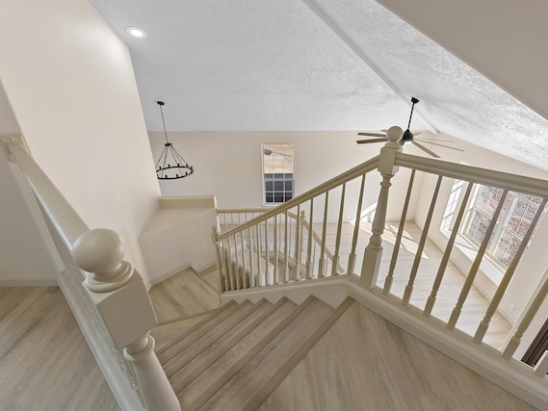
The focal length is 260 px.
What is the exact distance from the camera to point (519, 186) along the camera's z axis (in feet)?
3.03

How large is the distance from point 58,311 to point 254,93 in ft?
12.1

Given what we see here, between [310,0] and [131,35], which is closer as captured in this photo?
[310,0]

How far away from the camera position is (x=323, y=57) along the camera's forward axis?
318cm

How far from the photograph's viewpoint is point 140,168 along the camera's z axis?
3478 mm

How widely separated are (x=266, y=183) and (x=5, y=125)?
5.45m

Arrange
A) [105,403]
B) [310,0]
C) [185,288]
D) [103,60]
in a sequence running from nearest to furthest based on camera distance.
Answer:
[105,403], [310,0], [103,60], [185,288]

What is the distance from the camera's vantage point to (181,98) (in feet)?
14.8

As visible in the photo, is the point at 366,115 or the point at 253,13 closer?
the point at 253,13

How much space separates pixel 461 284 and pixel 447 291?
1.63 feet

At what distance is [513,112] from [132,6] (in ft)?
11.9

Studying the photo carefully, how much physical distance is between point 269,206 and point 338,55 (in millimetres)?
4344

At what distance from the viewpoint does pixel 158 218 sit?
3.87 metres

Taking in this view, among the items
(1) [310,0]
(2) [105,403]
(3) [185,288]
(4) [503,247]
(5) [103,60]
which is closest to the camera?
(2) [105,403]

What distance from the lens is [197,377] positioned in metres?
1.54

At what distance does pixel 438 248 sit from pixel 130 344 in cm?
674

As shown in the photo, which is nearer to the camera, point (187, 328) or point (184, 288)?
point (187, 328)

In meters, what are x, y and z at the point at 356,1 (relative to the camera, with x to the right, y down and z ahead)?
(0.61, -1.49, 1.85)

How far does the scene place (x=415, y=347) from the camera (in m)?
1.29

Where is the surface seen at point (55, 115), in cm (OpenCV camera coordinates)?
(-161, -67, 197)

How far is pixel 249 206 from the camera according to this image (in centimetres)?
703

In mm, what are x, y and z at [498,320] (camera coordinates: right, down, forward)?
(3686, 1880, 4070)

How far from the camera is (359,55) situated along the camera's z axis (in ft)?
9.53
